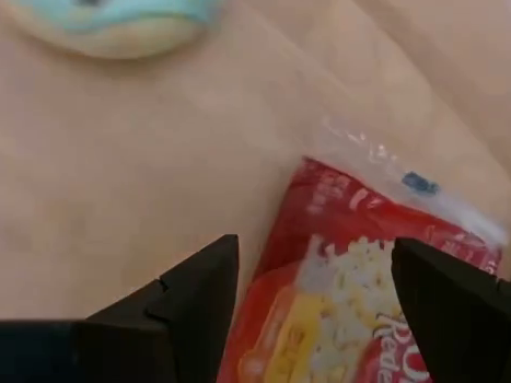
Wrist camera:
Need the vertical delta between the gripper's pointing axis and the red noodle packet at column 366, row 285 in gripper coordinates. Measure in centimetres. Say it as you would aloud.
Four centimetres down.
Would you say the red noodle packet at column 366, row 285 is left or right of the gripper?
Right.
How far forward until the jaws are level with the pale-blue iced donut at column 113, row 16 (centimetres)? Say it as you would aloud.
Five centimetres.
left/right distance from the fingertips to the pale-blue iced donut at column 113, row 16
Measure in centimetres. Say it as you would aloud.
Seven centimetres left.
My hand camera: how far up or down to the pale-blue iced donut at column 113, row 16 from my aim (centimetres)? Say it as you would aloud.
Seven centimetres up.
